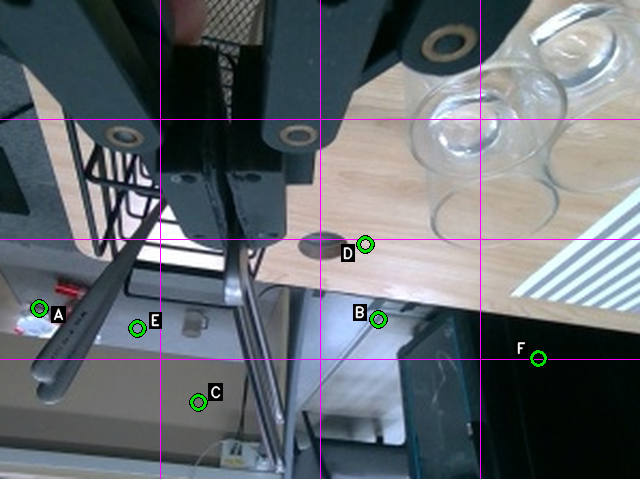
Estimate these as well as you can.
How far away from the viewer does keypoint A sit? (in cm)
203
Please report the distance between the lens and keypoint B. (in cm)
208
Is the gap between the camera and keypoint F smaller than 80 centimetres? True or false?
False
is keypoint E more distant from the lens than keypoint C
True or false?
True
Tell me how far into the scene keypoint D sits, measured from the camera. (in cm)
47
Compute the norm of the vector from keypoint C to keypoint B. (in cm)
90
